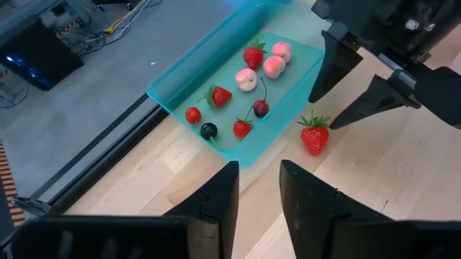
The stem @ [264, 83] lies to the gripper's right.
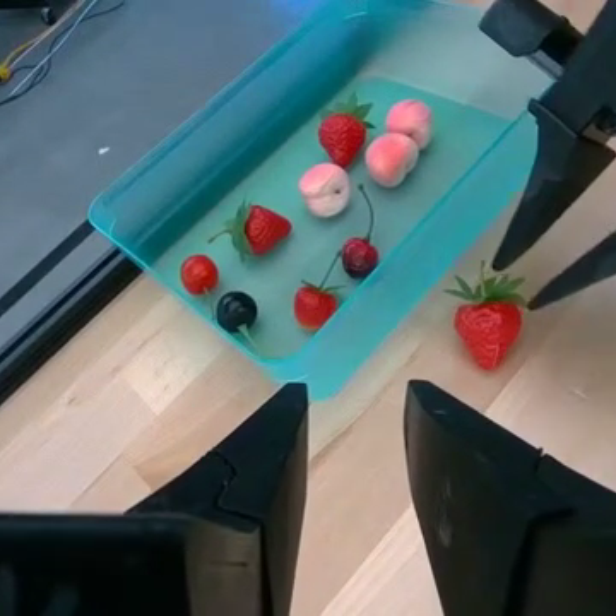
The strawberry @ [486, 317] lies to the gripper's right.
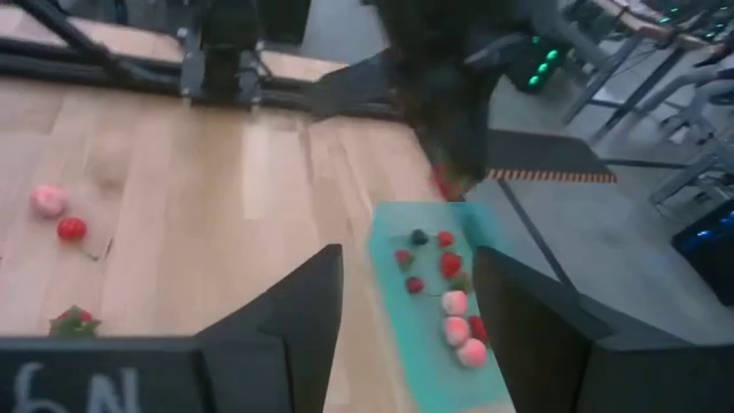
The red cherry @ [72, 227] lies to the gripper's left.
